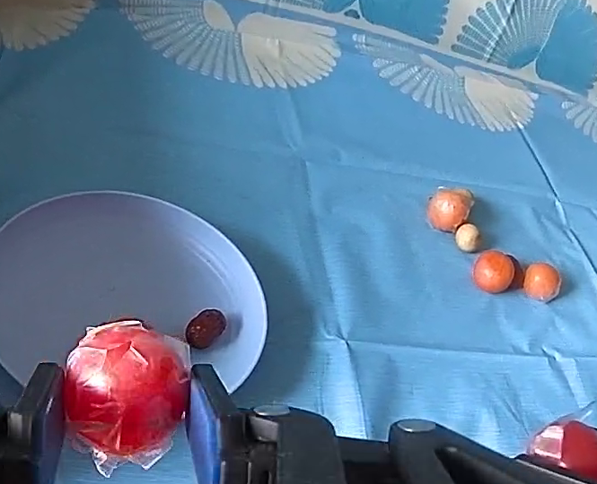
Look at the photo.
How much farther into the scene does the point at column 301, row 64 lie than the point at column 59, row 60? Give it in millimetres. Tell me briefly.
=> 129 mm behind.
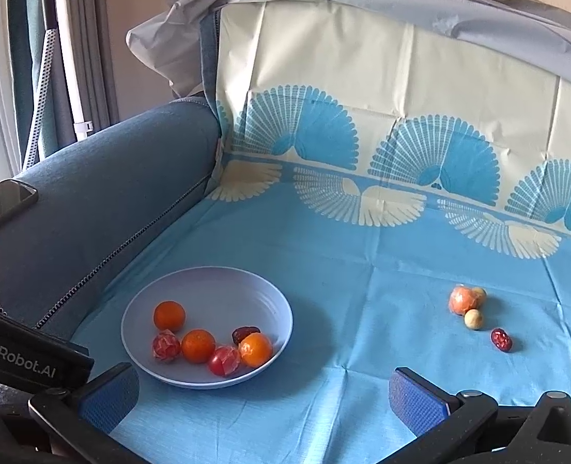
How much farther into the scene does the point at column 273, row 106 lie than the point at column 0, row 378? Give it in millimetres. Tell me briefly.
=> 654 mm behind.
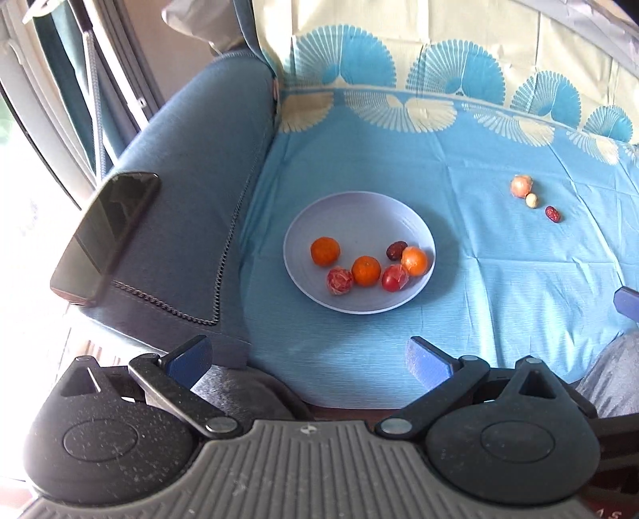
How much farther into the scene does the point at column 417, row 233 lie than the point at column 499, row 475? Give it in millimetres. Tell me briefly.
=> 348 mm behind.
